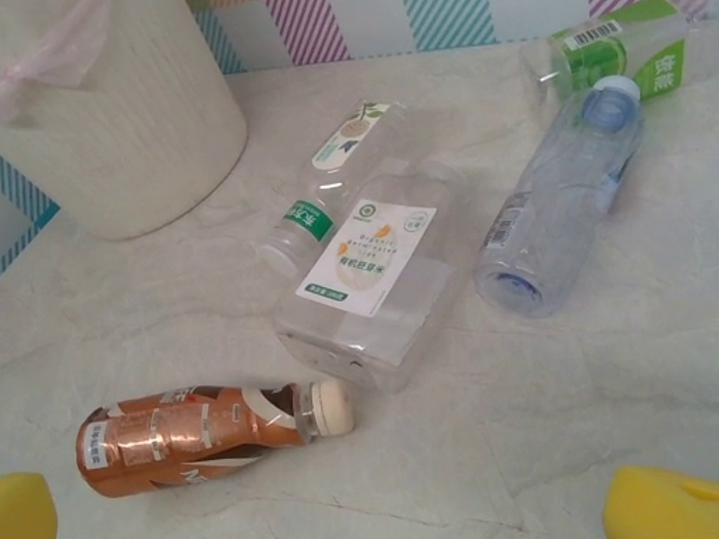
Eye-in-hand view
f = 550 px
Need to move the gripper away from the crushed brown bottle located at (206, 429) — which way sideways should it go? -> Right
To bring the crushed brown bottle located at (206, 429) to the green-labelled bottle located at (633, 42), should the robot move it toward the left or the right side of the image? -> Right
Pretend the robot grabs the small green-capped bottle located at (321, 190) and brings it to the crushed brown bottle located at (206, 429). Does the gripper carry it left or right in the frame? -> Left
Would the fingertips stop short of being level with the crushed brown bottle located at (206, 429) if the gripper moved 8 centimeters the way it points? -> Yes
Will moving the gripper forward by 10 centimeters undershoot the green-labelled bottle located at (633, 42) at the fingertips? -> Yes
To head to the green-labelled bottle located at (633, 42), should the small green-capped bottle located at (321, 190) move down or up in the image? -> Up
